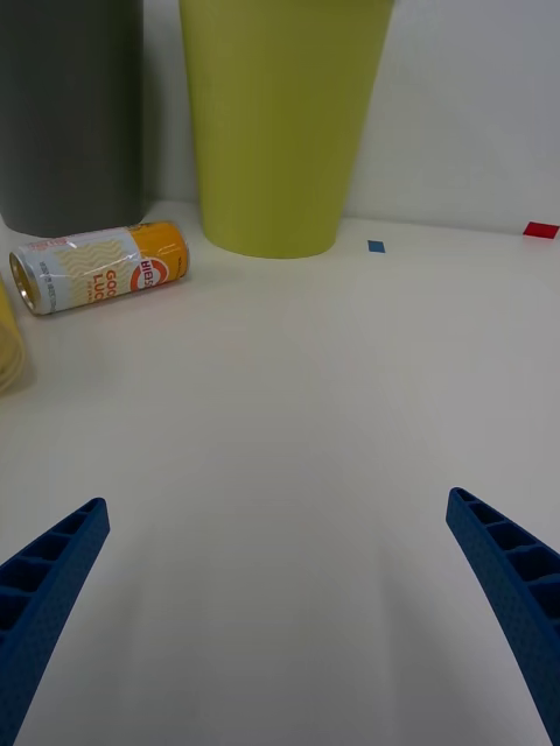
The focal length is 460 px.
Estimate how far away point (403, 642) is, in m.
0.18
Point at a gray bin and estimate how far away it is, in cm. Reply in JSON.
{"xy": [70, 112], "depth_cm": 41.8}
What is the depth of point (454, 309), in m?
0.42
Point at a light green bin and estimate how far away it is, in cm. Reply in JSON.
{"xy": [281, 117], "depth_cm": 40.2}
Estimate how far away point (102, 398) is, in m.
0.28
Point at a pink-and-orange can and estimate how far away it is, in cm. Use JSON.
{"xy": [103, 269], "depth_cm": 35.7}
